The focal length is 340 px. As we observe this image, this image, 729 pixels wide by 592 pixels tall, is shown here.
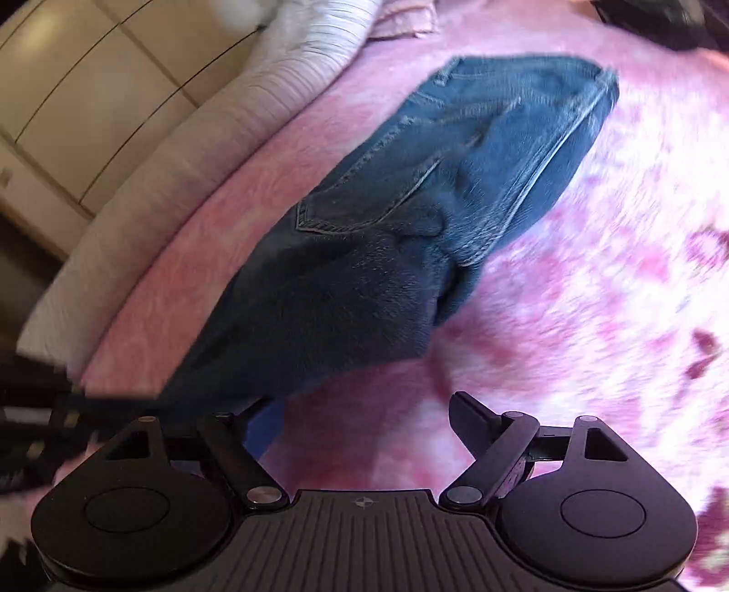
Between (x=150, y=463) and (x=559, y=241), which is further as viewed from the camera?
(x=559, y=241)

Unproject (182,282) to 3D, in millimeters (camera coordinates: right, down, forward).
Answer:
(-240, -50, 426)

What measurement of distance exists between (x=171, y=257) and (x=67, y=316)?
0.823 feet

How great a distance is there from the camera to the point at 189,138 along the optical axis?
1.664ft

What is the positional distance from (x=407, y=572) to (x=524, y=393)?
0.12m

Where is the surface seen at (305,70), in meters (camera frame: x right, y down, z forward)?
(-0.098, -0.478, 0.527)

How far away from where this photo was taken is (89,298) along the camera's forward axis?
18.59 inches

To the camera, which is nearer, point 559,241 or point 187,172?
point 559,241

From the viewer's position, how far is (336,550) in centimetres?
4.5

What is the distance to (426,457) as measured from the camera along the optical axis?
14.5 centimetres

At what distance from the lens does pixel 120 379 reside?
39.8 cm

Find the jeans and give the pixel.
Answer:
[410, 218]

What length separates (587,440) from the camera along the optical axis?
0.07 meters

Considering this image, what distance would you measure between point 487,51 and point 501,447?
0.55 meters

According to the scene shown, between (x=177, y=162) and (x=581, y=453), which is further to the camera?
(x=177, y=162)

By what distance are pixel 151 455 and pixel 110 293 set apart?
0.58 metres

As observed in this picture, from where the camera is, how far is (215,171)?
1.745 ft

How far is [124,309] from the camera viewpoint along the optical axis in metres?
0.51
